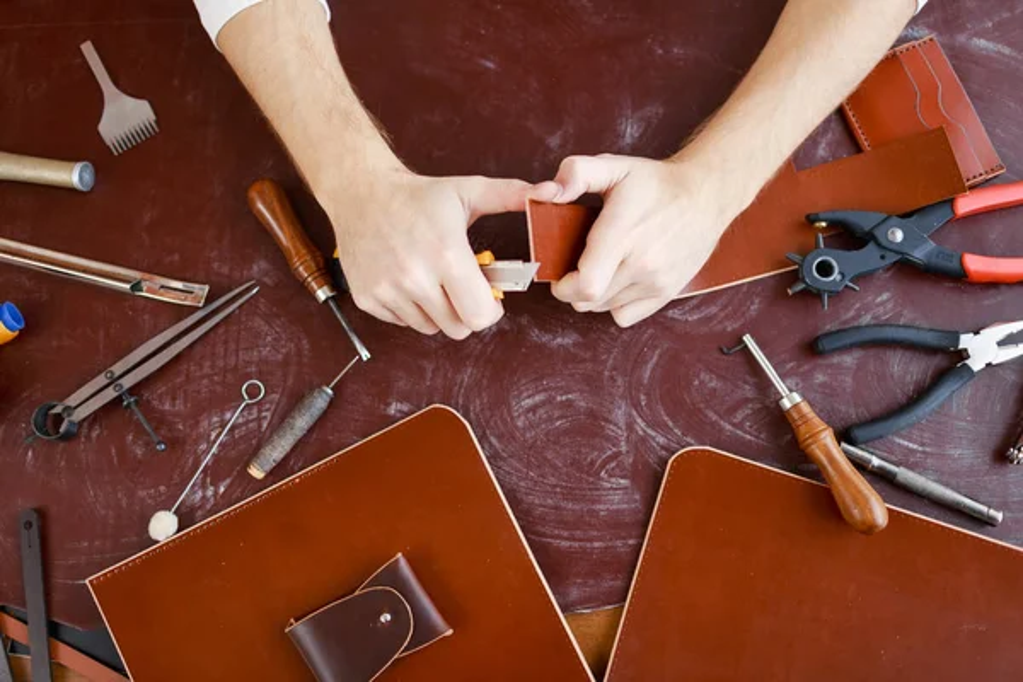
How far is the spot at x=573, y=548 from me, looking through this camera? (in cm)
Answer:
66.8 cm.
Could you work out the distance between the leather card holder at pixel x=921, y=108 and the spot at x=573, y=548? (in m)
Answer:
0.375 m.
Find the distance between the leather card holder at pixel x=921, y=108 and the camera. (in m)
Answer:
0.707 m.
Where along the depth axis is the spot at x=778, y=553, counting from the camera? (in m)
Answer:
0.657 m.
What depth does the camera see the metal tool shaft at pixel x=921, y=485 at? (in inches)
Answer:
25.8 in.
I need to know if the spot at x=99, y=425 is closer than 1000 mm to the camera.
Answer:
Yes.
